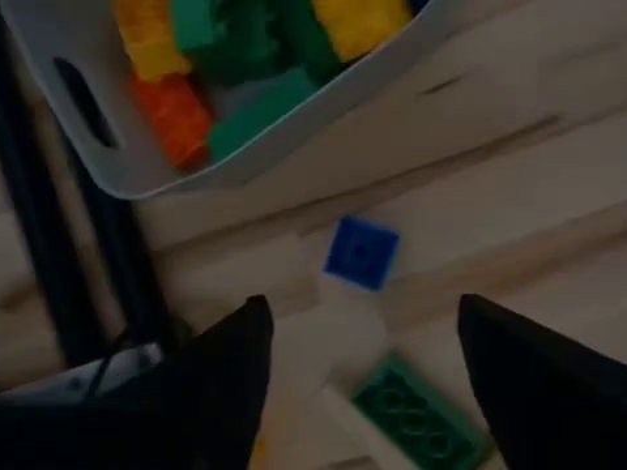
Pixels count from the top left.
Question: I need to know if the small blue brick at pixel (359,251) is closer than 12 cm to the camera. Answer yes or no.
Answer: no

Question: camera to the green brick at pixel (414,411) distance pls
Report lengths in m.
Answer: 0.219

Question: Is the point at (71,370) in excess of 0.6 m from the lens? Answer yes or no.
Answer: no

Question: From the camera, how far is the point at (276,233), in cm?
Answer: 25.7

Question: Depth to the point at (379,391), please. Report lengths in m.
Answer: 0.223

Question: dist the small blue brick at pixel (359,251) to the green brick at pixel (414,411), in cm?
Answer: 8.9

